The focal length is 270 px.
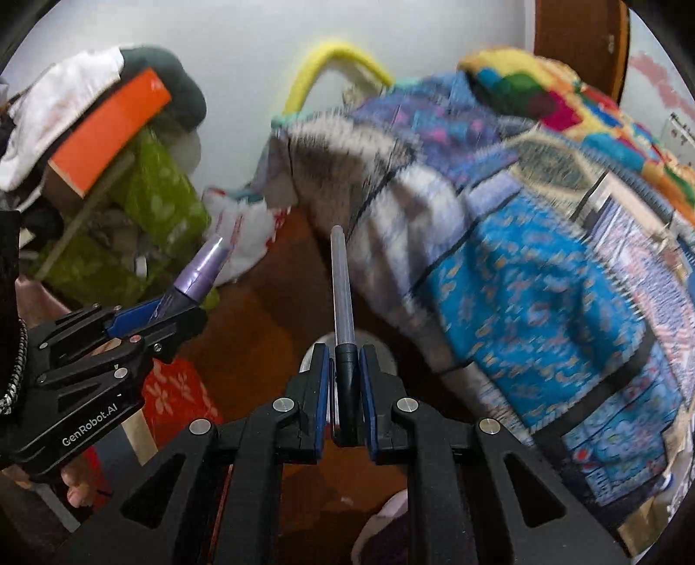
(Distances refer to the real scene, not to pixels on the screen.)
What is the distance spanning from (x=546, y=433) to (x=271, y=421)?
340mm

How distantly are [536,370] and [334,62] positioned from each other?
1.207 m

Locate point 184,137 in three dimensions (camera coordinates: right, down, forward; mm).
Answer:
(-545, -530, 723)

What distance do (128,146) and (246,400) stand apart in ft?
2.249

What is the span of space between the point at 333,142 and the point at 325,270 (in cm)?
52.7

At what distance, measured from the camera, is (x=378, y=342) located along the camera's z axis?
0.501m

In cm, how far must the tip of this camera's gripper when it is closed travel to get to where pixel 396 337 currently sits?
59.0

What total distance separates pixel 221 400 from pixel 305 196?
2.014ft

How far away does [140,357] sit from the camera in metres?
0.097

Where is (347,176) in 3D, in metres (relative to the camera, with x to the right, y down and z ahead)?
(0.011, -0.149, 0.337)

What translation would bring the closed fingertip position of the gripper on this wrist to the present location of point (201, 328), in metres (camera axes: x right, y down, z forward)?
(-0.084, -0.012, 0.016)

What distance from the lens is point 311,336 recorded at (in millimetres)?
739

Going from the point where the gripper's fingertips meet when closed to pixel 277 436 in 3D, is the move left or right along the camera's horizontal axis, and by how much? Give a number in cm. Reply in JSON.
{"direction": "left", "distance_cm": 1.9}

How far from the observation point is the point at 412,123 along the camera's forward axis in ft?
1.110

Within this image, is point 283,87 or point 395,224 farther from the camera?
point 283,87

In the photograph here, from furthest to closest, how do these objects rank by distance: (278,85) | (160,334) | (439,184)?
(278,85), (439,184), (160,334)

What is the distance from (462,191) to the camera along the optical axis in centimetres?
28.1

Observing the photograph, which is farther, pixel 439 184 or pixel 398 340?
pixel 398 340

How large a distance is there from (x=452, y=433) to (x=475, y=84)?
0.854m

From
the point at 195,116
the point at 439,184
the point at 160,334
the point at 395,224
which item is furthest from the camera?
the point at 195,116

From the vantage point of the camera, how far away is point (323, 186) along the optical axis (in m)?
0.394

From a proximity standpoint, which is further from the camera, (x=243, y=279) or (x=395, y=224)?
(x=243, y=279)

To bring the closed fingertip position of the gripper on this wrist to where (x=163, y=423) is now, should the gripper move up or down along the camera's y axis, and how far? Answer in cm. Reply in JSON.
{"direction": "down", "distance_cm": 23.3}

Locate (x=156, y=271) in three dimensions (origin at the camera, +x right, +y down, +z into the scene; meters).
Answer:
(-0.444, -0.039, 0.541)

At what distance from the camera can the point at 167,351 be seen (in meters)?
0.120

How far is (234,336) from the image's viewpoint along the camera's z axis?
0.782m

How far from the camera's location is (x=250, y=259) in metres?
0.874
